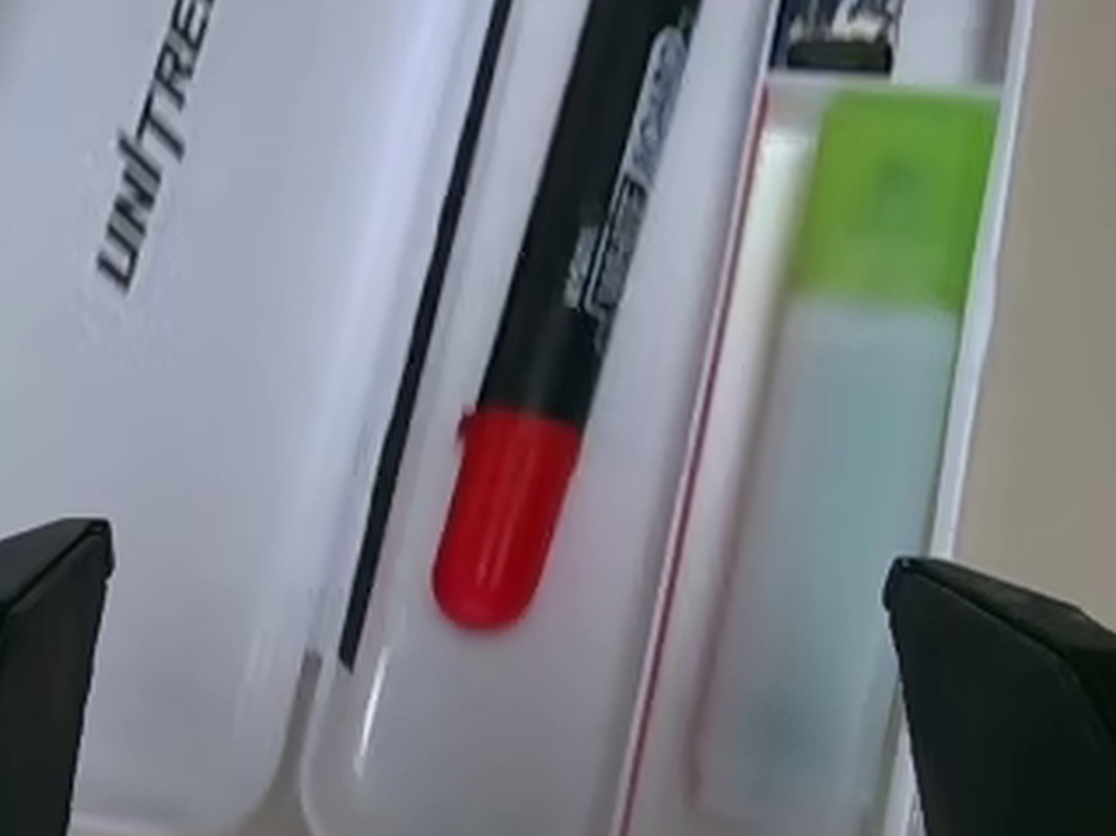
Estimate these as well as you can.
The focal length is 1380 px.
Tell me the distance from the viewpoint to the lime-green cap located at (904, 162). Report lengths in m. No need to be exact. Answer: 0.21 m from the camera.
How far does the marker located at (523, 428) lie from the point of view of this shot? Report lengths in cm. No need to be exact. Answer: The depth is 21 cm.
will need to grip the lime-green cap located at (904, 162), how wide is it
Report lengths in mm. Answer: I'd say 26 mm.
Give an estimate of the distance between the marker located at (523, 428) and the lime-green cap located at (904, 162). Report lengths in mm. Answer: ~72 mm
